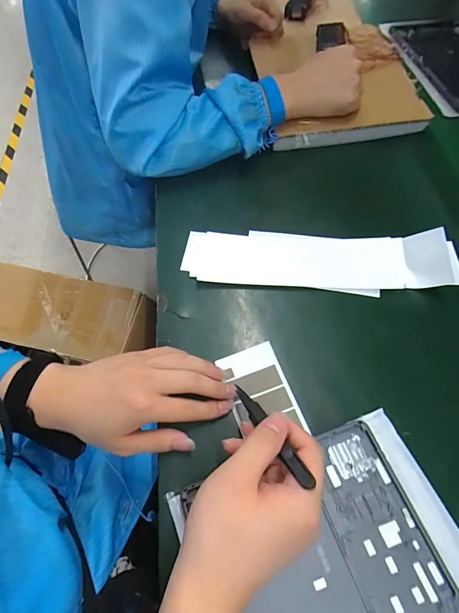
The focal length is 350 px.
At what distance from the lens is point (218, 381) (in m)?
0.322

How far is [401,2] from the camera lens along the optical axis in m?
0.783

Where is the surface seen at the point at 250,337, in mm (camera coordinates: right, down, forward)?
(20, 31, 357)

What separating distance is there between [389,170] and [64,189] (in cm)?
64.1

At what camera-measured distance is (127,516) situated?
36.5cm

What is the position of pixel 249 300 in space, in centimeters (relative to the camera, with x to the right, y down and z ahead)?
(2.0, -0.7, 37.8)

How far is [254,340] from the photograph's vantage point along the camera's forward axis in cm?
35.3

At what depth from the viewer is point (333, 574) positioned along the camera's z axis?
26.7cm

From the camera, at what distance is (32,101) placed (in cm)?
179.0

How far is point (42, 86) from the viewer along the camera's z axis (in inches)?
22.25

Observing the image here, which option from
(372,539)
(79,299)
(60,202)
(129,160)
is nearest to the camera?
(372,539)

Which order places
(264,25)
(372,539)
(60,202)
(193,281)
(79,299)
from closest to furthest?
(372,539)
(193,281)
(264,25)
(60,202)
(79,299)

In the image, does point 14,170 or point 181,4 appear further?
point 14,170

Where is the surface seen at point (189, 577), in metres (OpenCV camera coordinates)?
(-0.023, 0.153, 0.202)

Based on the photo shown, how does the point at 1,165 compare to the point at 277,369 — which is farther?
the point at 1,165

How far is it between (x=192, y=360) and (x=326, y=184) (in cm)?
38.5

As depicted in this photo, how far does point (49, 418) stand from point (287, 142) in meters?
0.437

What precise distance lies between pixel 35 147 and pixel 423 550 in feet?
6.236

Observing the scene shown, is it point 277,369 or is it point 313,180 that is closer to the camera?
point 277,369

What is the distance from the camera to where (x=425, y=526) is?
281mm

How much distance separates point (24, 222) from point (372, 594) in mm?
1503

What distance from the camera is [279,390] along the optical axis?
1.097 ft

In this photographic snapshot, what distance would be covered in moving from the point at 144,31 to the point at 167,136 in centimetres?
10.4
